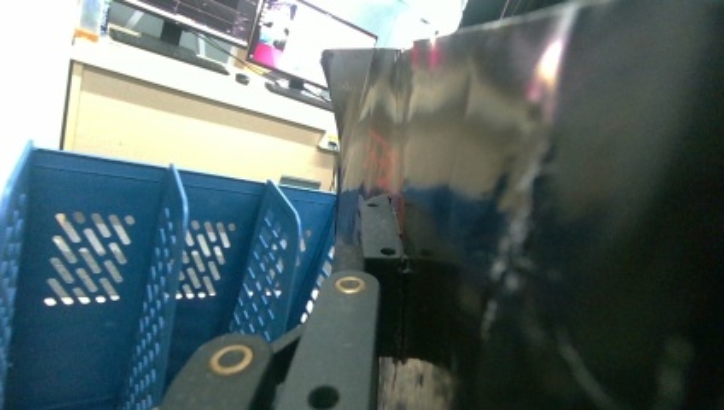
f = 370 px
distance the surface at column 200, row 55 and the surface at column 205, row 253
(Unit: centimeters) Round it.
175 cm

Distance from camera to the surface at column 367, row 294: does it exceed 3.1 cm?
yes

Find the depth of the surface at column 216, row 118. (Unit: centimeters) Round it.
147 cm

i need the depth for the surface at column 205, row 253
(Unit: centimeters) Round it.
34 cm

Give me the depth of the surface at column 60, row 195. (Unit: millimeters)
261 mm

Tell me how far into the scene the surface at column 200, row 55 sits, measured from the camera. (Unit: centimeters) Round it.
178 cm

